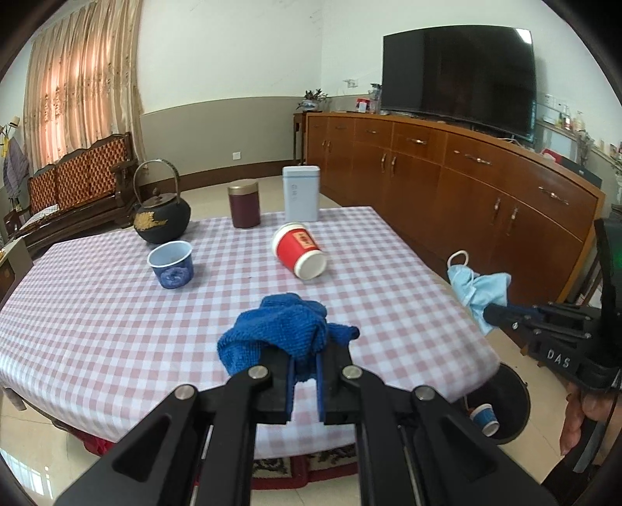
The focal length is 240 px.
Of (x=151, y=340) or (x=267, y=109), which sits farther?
(x=267, y=109)

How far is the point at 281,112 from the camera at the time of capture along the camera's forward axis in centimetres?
228.1

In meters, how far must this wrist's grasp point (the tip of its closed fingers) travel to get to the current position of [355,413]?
0.072

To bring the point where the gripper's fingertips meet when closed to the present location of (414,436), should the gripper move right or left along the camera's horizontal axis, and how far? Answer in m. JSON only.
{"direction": "right", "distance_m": 0.033}

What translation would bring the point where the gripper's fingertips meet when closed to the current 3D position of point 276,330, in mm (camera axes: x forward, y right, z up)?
(-43, -10, 10)

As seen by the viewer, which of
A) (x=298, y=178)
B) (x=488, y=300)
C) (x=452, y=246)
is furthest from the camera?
(x=452, y=246)

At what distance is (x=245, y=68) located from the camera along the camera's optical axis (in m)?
1.856

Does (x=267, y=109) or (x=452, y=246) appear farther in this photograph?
(x=267, y=109)

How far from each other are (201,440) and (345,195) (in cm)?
188.4

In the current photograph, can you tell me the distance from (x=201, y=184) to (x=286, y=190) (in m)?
2.320

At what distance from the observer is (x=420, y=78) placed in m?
1.042

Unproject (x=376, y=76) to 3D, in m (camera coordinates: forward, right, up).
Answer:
(1.517, 0.630, 1.652)

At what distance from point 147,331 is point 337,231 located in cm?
42.1

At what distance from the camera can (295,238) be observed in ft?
1.220

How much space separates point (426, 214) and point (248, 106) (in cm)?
215.9

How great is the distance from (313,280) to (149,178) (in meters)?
2.627

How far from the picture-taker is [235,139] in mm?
2284

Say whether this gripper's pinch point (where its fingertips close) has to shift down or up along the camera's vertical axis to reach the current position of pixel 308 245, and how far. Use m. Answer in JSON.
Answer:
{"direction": "up", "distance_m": 0.066}

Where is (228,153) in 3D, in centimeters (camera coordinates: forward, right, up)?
(234.6, -83.5, 124.4)

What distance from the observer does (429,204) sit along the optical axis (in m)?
1.081

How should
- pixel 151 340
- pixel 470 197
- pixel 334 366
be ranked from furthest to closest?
pixel 470 197 → pixel 151 340 → pixel 334 366

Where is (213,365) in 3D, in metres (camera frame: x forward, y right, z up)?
(0.246, -0.106, -0.117)

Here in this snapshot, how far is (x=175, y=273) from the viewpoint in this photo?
1.132ft

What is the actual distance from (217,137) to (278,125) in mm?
696

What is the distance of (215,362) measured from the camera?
0.824 ft

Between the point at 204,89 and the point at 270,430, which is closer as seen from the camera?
the point at 270,430

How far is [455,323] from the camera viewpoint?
0.290 m
